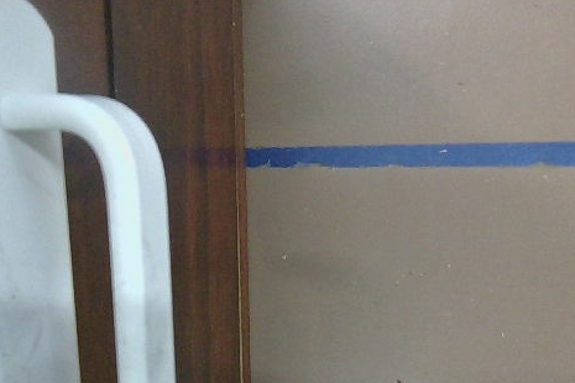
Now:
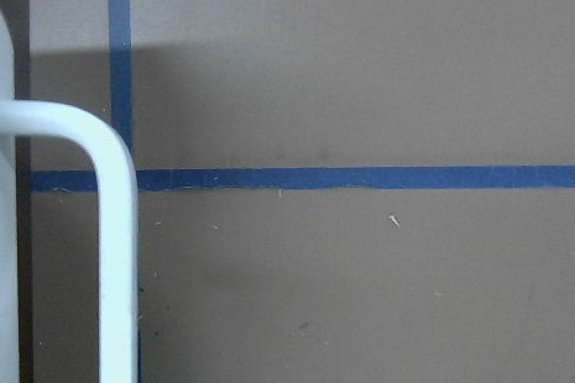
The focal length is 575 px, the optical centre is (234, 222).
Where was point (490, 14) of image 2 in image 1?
out of view
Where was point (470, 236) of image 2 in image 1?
out of view
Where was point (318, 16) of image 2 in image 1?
out of view
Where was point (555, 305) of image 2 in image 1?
out of view
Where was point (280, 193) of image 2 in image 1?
out of view
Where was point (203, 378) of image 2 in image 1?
out of view
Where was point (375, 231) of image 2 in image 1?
out of view
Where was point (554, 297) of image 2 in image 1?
out of view
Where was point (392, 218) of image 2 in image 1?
out of view
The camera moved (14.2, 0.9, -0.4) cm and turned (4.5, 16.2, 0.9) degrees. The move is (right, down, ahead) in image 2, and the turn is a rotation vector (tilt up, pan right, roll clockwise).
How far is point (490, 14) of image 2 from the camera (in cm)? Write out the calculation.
Same point in image 1: out of view, so can't triangulate
Depth by eye ~ 24.4 cm
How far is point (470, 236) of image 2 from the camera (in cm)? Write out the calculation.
Same point in image 1: out of view, so can't triangulate
Depth by eye ~ 25.2 cm
